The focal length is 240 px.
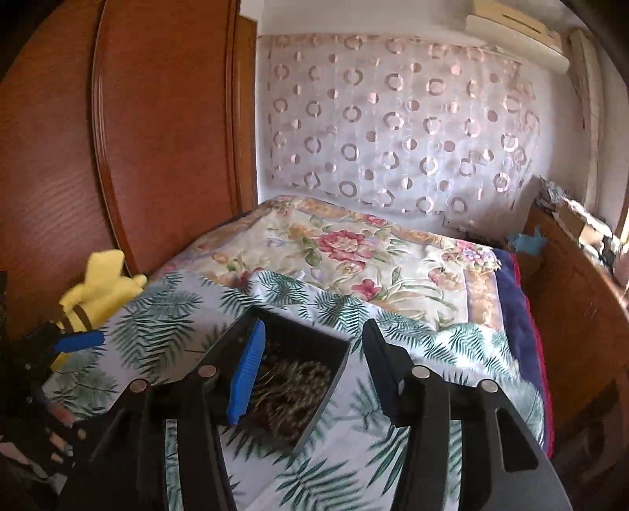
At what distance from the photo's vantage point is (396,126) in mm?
1535

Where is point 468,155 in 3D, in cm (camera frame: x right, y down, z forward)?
(116.1, -82.4, 140.4)

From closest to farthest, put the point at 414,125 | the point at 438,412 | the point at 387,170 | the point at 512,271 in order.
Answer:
the point at 438,412 < the point at 512,271 < the point at 414,125 < the point at 387,170

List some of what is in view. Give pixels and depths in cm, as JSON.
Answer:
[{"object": "wooden panel", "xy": [157, 118], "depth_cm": 67.0}, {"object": "floral quilt", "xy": [354, 251], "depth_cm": 103.3}, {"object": "box", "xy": [298, 377], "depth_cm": 23.3}]

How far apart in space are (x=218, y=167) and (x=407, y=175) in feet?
4.544

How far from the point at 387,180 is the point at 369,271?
46.86 inches

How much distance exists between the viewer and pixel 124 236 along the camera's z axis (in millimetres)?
703

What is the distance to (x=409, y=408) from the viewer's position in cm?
6.4

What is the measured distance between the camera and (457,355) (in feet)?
1.743

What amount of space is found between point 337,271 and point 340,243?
0.214m

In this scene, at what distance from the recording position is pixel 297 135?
1874 mm

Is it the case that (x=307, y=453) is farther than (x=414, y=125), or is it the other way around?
(x=414, y=125)

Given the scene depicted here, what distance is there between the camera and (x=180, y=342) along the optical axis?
0.957ft

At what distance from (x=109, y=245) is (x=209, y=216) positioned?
0.561 meters

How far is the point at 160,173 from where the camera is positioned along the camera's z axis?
793 millimetres

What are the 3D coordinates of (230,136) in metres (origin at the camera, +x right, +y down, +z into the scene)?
(-0.427, -0.666, 1.079)

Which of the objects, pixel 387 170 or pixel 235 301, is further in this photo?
pixel 387 170

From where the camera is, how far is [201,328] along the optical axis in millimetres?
317
